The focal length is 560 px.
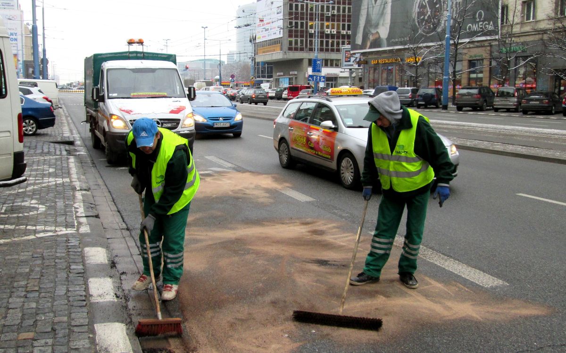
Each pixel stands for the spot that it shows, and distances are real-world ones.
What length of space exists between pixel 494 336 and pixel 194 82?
42.8 meters

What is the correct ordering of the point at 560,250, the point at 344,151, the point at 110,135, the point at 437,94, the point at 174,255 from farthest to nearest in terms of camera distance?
1. the point at 437,94
2. the point at 110,135
3. the point at 344,151
4. the point at 560,250
5. the point at 174,255

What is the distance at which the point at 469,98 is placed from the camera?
37.0 meters

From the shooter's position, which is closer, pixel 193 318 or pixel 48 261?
pixel 193 318

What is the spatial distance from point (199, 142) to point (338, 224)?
1083 centimetres

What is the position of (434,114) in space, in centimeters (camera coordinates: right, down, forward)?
(908, -374, 3366)

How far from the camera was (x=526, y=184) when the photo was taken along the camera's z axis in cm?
979

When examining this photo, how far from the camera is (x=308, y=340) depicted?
3.83 metres

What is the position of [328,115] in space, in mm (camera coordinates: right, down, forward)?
(837, -1116, 10203)

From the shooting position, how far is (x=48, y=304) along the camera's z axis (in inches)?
164

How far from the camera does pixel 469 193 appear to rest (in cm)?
891

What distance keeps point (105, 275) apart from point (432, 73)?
173 ft

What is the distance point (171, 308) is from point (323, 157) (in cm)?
613

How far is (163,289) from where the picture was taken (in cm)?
457

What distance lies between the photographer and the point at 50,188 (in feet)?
29.5

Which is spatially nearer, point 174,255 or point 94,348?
point 94,348

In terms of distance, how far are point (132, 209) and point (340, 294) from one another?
4.20 meters

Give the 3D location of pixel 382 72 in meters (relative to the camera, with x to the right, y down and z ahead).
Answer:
(11.96, -12.50, 67.19)

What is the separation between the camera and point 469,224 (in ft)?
22.9

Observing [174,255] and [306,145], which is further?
[306,145]

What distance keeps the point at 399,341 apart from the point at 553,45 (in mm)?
40755

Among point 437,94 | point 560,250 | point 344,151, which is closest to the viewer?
point 560,250

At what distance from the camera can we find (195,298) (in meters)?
4.58
